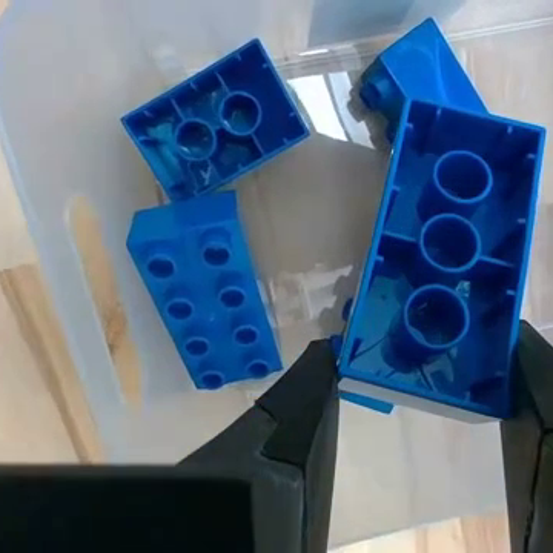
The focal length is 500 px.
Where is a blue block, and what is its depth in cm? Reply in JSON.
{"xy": [221, 123], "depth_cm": 15.0}
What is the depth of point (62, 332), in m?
0.186
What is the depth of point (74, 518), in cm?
3.6
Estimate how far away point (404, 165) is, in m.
0.107
